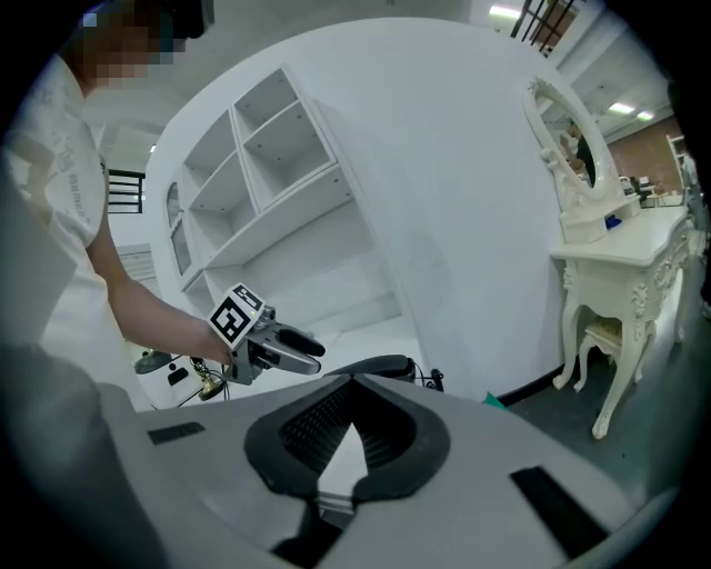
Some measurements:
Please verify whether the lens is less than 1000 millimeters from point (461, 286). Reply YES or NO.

YES

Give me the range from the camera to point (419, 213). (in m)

0.566 meters

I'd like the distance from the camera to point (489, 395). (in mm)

594 millimeters

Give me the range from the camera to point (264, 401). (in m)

0.068 meters

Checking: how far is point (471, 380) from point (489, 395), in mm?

136 millimeters

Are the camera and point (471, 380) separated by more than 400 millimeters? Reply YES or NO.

YES

